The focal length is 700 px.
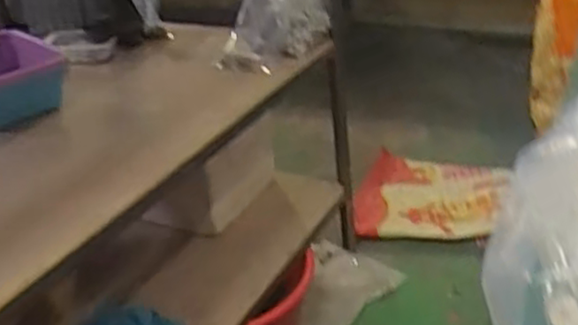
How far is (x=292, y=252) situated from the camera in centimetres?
152.1

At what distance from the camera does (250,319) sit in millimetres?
1404

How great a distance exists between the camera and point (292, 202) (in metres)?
1.669

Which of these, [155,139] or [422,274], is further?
[422,274]

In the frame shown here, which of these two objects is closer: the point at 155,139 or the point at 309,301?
the point at 155,139

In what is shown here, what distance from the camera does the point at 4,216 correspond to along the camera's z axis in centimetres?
95.8

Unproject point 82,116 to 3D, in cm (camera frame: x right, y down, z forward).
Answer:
(-38.3, -8.7, 130.5)

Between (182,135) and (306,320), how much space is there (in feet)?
2.187

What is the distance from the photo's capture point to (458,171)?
6.644 feet

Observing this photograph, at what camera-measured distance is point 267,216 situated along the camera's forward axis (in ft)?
5.394

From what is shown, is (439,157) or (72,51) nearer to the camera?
(72,51)

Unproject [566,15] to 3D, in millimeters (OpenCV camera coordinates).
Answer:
(580, -308, 1465)

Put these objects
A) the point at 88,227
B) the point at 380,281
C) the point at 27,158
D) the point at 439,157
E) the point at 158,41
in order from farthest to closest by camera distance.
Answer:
the point at 439,157 > the point at 380,281 > the point at 158,41 > the point at 27,158 > the point at 88,227

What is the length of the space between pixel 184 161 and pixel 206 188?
0.441 metres

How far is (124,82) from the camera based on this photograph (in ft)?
4.730

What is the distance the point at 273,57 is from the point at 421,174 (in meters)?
0.764

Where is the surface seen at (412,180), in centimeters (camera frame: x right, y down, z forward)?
(35.2, 5.1, 202.3)

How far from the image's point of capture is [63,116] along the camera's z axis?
4.197 ft

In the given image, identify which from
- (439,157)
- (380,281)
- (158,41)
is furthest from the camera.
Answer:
(439,157)

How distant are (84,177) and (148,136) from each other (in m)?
0.153

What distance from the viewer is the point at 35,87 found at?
123.1 cm

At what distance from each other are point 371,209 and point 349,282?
10.47 inches

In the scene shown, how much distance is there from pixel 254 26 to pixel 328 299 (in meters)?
0.649
